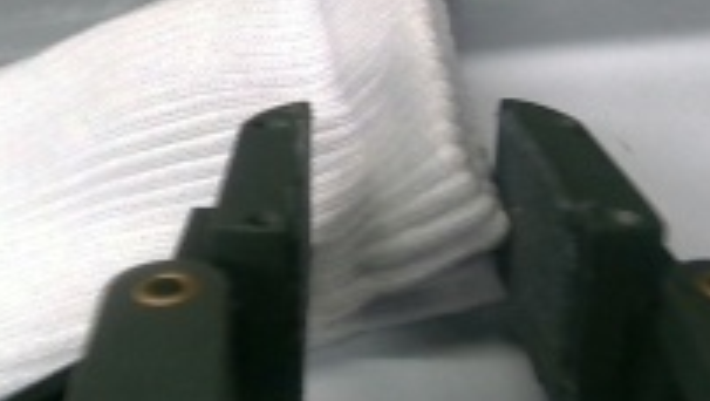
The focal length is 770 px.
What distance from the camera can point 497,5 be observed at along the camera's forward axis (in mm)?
141

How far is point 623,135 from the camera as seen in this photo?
119 millimetres

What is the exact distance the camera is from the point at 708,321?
0.067 meters

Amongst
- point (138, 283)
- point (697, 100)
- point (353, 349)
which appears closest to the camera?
point (138, 283)

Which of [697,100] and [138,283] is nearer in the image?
[138,283]

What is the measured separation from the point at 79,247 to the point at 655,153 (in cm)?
9.2

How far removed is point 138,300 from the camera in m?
0.070

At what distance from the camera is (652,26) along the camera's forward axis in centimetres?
12.9

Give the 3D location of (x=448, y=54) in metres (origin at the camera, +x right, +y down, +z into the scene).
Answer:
(0.014, -0.021, 0.110)

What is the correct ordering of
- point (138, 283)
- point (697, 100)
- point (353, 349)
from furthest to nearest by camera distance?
point (697, 100) → point (353, 349) → point (138, 283)

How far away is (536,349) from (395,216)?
2.3 centimetres

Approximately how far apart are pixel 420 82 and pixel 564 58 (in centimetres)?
3.7

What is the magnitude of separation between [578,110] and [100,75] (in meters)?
0.090

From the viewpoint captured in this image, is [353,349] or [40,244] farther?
[40,244]

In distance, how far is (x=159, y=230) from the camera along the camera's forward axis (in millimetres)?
120

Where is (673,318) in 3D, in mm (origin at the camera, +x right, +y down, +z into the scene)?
(28, 10, 69)

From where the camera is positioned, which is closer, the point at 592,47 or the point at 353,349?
the point at 353,349

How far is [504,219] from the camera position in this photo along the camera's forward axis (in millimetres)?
93

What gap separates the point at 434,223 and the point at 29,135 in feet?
0.311

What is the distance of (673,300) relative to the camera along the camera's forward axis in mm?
70

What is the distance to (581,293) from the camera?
0.076 m

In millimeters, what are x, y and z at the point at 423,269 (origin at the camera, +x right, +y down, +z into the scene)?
(8, 8, 94)

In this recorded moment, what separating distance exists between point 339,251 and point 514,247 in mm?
22
